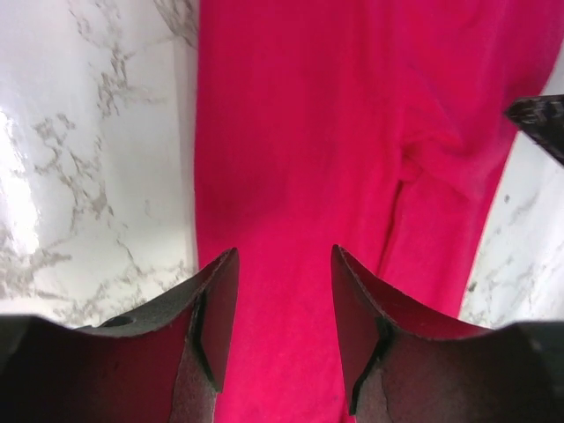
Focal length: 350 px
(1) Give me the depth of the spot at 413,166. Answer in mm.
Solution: 204 millimeters
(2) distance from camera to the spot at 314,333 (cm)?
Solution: 22.5 centimeters
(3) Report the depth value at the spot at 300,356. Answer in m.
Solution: 0.228 meters
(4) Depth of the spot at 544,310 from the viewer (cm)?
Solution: 41.4 centimeters
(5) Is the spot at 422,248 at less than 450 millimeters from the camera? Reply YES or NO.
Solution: YES
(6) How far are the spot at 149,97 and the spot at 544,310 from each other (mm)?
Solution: 489 millimeters
